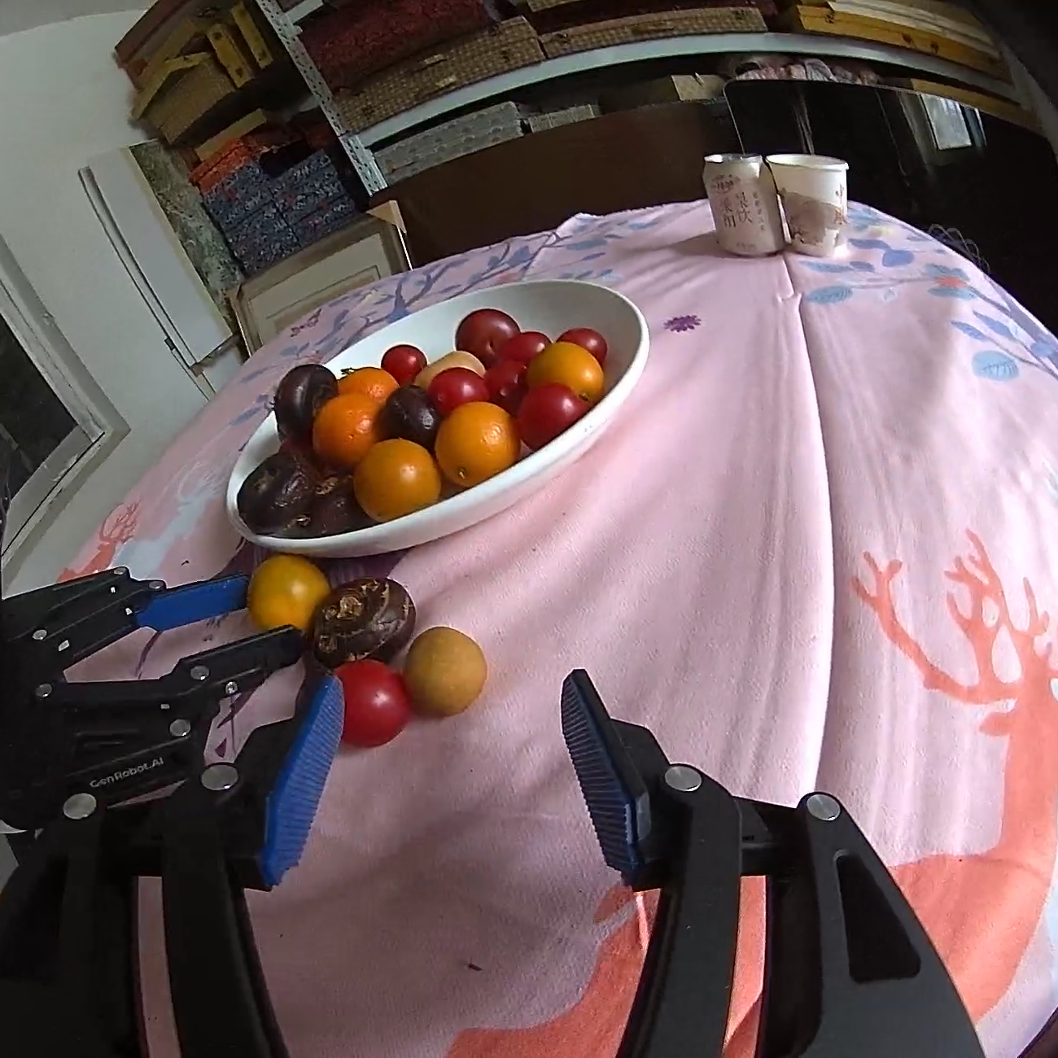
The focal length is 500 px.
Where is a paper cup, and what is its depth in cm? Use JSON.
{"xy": [809, 203], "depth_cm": 24.5}
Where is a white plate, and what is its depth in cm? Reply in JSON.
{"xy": [580, 314], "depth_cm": 27.8}
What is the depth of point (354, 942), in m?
0.113
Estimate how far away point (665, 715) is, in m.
0.129
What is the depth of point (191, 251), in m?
1.252
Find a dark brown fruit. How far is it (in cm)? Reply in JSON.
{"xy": [363, 618], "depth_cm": 17.8}
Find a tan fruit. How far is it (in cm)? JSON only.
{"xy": [442, 671], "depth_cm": 15.0}
